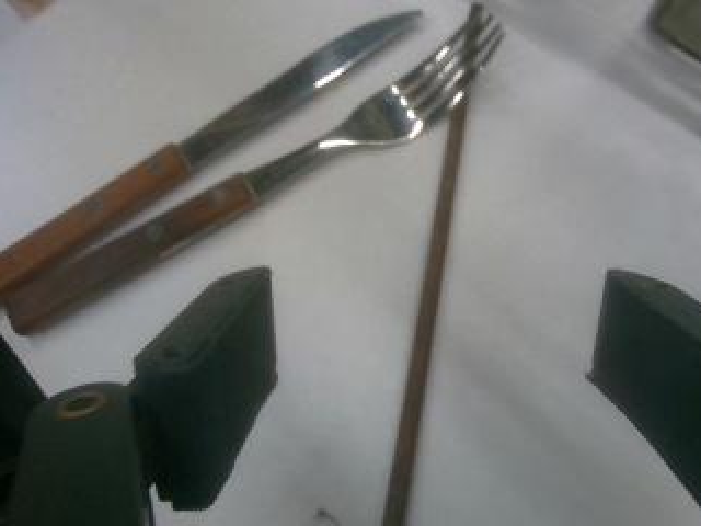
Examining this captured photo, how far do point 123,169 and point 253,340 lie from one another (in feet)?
0.46

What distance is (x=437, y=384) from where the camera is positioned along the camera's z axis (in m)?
0.15

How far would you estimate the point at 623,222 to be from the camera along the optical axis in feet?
0.49

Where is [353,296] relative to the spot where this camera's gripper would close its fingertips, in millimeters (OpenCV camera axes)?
(-17, 5, 54)

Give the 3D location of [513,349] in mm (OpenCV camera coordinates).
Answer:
(52, 28, 148)

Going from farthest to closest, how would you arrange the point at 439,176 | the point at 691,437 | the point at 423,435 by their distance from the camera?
the point at 439,176 → the point at 423,435 → the point at 691,437

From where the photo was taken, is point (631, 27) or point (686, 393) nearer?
point (686, 393)

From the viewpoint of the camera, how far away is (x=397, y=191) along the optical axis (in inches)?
6.73

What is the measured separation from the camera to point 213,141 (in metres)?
0.19

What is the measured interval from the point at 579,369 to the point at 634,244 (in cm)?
4.5

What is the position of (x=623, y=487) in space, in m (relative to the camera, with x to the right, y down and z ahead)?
(0.079, 0.066, 0.132)

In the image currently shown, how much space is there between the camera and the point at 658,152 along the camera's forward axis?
0.15 metres

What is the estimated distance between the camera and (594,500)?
133mm

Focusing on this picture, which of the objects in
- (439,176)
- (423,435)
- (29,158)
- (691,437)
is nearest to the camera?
(691,437)

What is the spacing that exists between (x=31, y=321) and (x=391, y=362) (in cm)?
13.0

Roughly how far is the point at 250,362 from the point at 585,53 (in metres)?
0.16

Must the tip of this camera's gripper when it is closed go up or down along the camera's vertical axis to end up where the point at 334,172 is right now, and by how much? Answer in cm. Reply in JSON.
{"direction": "up", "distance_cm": 4.0}

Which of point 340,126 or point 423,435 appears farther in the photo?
point 340,126

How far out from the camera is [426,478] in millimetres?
145

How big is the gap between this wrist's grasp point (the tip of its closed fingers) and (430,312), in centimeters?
4.8

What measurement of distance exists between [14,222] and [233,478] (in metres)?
0.14

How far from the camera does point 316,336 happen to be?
164mm

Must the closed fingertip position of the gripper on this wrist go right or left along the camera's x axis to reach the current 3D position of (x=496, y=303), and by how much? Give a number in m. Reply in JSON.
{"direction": "right", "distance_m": 0.029}

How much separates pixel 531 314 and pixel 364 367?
0.187ft

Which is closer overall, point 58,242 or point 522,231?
point 522,231

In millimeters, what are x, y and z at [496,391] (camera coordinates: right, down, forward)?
(46, 40, 147)

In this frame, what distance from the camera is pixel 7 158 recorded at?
21.5 centimetres
